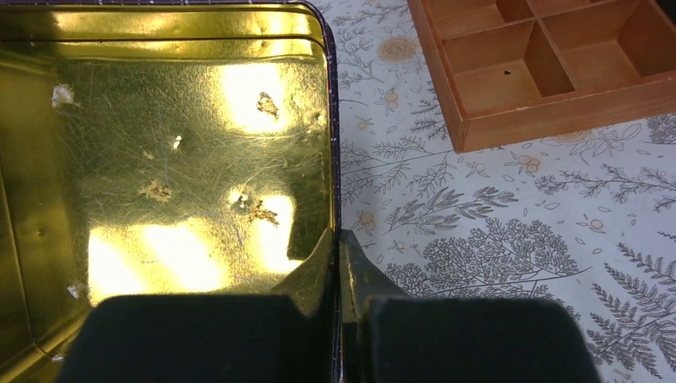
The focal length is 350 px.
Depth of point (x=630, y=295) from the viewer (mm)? Roughly 234 mm.
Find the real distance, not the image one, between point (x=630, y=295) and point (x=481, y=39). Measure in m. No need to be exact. Roughly 0.23 m.
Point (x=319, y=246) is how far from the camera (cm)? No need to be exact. Roughly 12 cm.
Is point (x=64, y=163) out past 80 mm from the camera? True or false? True.
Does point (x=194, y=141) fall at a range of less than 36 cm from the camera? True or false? True.
